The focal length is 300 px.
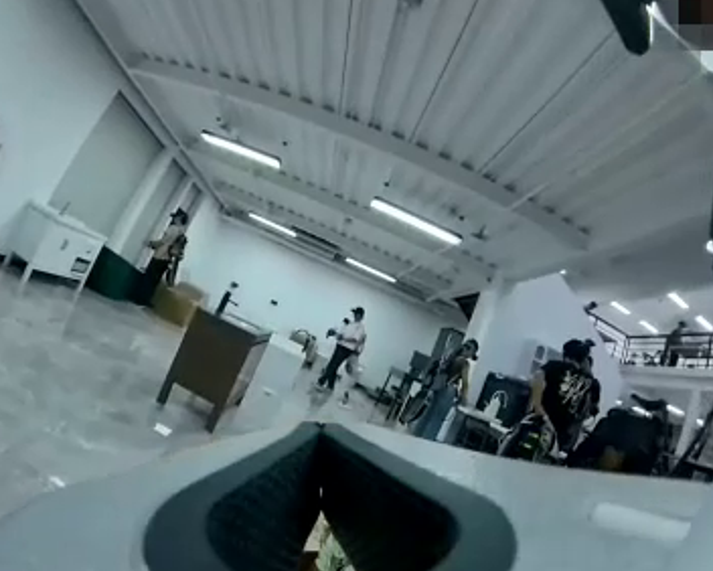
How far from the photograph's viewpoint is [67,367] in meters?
1.486

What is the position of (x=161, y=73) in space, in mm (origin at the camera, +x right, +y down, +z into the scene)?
(-2210, -2461, 2620)

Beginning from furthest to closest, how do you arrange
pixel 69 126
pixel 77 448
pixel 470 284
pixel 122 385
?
pixel 470 284 > pixel 69 126 > pixel 122 385 > pixel 77 448

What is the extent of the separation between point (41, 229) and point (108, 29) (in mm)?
2381

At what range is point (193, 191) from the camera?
477.6 cm

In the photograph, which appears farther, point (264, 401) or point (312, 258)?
point (312, 258)

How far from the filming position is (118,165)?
3.542m

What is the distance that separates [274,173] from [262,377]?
3074 millimetres

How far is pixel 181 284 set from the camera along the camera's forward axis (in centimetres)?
472.5

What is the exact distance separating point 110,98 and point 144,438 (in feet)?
13.396

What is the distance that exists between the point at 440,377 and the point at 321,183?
319.6cm

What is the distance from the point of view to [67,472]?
804 mm

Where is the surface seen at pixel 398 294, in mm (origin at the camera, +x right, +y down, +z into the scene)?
(737, 162, 5374)

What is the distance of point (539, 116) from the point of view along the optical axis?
1.901 m

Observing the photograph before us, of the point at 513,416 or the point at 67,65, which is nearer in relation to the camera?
the point at 67,65

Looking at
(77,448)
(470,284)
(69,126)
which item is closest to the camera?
(77,448)

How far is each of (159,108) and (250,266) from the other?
2.972 meters

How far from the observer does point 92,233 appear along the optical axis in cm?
300.6

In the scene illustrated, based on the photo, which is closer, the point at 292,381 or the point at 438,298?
the point at 292,381

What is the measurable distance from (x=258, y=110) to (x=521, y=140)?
2814 mm

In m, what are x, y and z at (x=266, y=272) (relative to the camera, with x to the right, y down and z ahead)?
(-1.562, -0.226, 5.110)

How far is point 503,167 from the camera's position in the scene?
8.495 ft

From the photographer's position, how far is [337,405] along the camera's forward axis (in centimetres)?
421.1
